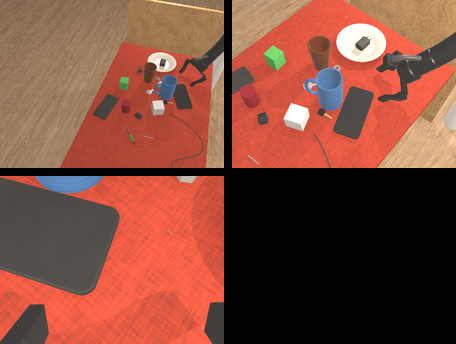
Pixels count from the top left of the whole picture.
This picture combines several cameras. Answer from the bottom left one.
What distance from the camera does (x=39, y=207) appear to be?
0.485 feet

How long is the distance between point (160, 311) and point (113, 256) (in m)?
0.05

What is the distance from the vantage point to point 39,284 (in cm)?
13.3

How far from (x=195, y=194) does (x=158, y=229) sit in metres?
0.05

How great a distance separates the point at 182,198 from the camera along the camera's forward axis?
162 mm

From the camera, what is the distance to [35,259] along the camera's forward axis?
13.1 centimetres

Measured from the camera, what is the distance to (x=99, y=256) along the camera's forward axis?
0.13 m

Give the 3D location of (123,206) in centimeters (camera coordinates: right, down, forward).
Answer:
(1.0, -4.6, 15.8)

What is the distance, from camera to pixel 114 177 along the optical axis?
0.17 meters

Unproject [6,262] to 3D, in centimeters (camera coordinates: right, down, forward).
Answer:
(-7.5, 0.2, 13.0)

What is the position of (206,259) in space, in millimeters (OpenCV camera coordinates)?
(73, 0, 140)

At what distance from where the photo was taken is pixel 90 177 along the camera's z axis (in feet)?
0.51

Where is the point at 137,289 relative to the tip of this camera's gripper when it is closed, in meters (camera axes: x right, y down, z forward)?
(0.009, -0.014, 0.022)

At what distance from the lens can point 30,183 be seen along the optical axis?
16.7 cm

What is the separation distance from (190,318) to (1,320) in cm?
12.8

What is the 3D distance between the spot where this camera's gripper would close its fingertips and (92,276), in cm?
3.7

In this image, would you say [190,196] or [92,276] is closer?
[92,276]

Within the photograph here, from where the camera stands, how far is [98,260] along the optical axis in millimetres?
131

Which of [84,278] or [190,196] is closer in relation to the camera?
[84,278]

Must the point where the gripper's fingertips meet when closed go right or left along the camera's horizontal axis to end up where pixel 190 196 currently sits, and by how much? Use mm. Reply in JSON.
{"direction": "right", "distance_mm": 61}

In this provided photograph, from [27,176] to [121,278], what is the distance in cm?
13.0

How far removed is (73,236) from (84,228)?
1.1cm

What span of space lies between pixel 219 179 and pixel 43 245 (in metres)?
0.17

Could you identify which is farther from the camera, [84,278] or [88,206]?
[88,206]
